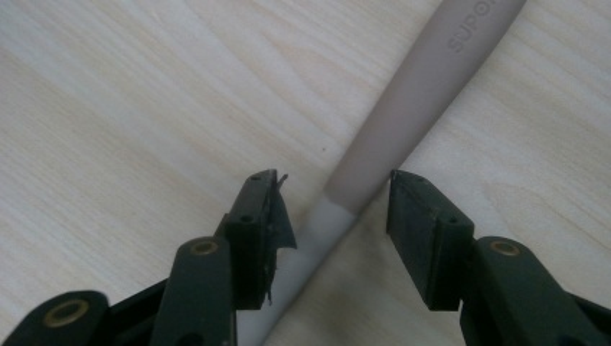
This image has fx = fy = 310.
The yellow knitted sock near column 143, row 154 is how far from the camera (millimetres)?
not found
Is the gap between the camera and pixel column 179, row 72 smaller than 250 mm? Yes or no?
yes
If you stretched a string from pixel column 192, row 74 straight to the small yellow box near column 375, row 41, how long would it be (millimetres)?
not in the image
Find a handle and give the pixel.
column 409, row 108
Does the gap between the lens and pixel column 411, row 326 exceed 180 mm? Yes or no?
no
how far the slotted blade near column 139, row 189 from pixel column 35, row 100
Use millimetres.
no slotted blade in this image
